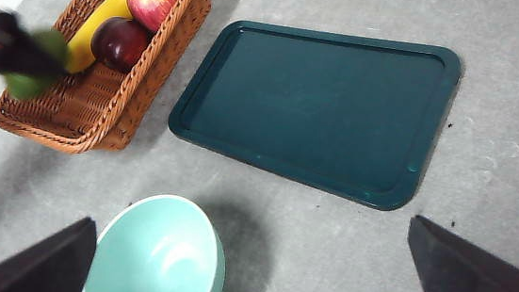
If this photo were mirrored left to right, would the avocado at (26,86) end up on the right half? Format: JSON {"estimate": "yes"}
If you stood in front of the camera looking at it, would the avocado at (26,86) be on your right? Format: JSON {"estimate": "yes"}
